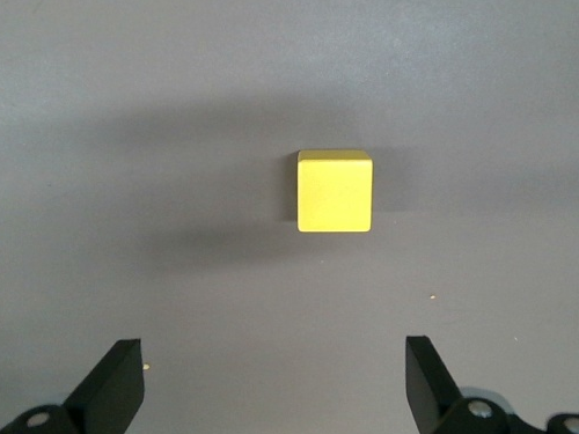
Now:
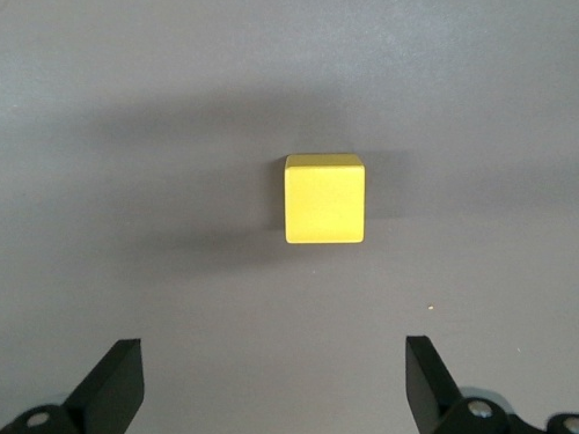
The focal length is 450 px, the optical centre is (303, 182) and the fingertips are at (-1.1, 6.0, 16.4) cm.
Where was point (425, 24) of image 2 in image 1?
[429, 29]
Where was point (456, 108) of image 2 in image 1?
[458, 107]
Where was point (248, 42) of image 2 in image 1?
[263, 44]
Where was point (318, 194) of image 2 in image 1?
[328, 186]
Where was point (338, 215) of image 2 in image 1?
[347, 206]
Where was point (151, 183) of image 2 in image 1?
[170, 176]
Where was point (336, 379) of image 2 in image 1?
[341, 367]
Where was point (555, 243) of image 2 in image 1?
[552, 238]
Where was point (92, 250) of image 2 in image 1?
[111, 241]
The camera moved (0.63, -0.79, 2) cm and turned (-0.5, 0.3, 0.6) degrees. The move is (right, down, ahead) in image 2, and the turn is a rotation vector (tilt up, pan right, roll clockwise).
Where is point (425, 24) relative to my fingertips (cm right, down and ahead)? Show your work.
In image 1: (429, 29)
Lens distortion: small
With the camera's turn undone = (429, 29) rotated by (0.5, -0.3, -0.6) degrees = (425, 24)
Parallax in x = 425 - 425 = 0 px, too small to triangulate
Depth by eye ~ 30.0 cm
Right of the camera = (x - centre x) * depth / focal length = (425 - 303) * 30.0 / 450 = 8.1 cm
Down from the camera = (y - centre y) * depth / focal length = (24 - 182) * 30.0 / 450 = -10.5 cm
Offset = (right, down, depth) - fingertips = (8.1, -10.5, 30.0) - (-1.1, 6.0, 16.4) = (9.2, -16.5, 13.6) cm
Between the fingers? no
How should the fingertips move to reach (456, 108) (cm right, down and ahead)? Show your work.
In image 1: (458, 107)
Lens distortion: small
With the camera's turn undone = (458, 107) rotated by (0.5, -0.3, -0.6) degrees = (455, 101)
Parallax in y = 101 - 108 = -7 px, too small to triangulate
Depth by eye ~ 31.3 cm
Right of the camera = (x - centre x) * depth / focal length = (456 - 303) * 31.3 / 450 = 10.6 cm
Down from the camera = (y - centre y) * depth / focal length = (108 - 182) * 31.3 / 450 = -5.1 cm
Offset = (right, down, depth) - fingertips = (10.6, -5.1, 31.3) - (-1.1, 6.0, 16.4) = (11.7, -11.1, 14.9) cm
Between the fingers? no
